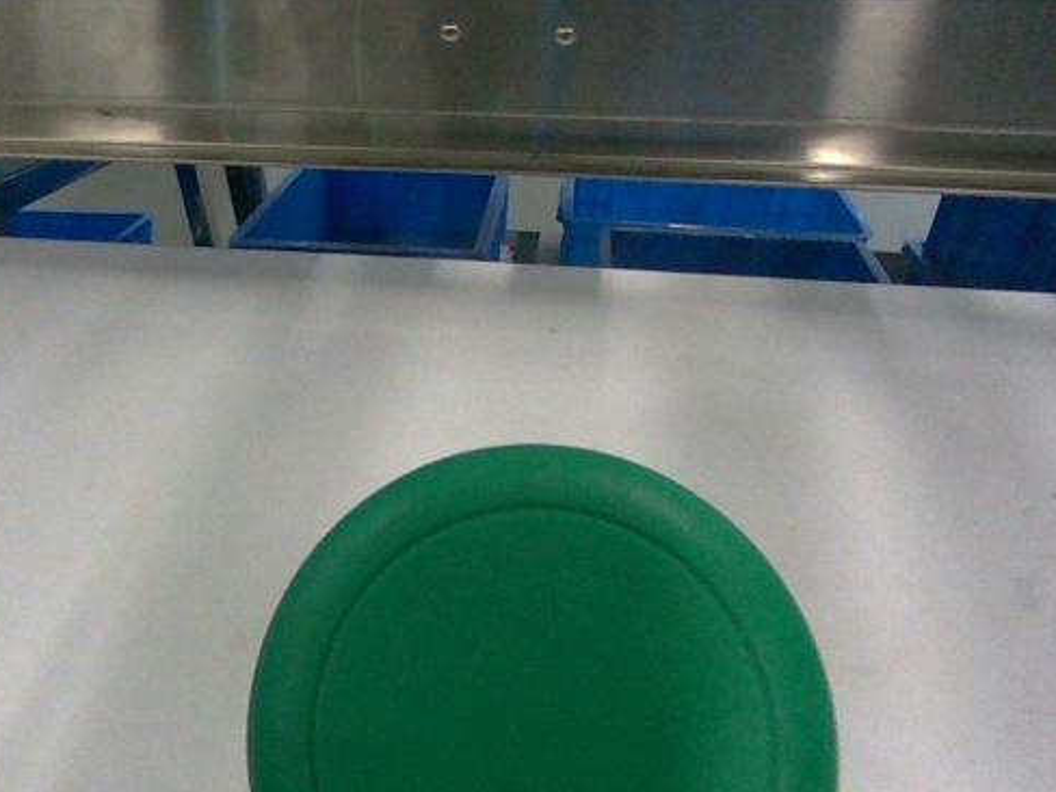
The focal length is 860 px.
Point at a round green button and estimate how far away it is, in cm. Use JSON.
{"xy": [544, 702], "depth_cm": 6.3}
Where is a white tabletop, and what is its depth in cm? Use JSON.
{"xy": [9, 474], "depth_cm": 42.5}
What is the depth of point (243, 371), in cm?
46.8
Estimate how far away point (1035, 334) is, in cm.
46.9
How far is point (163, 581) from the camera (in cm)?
37.3
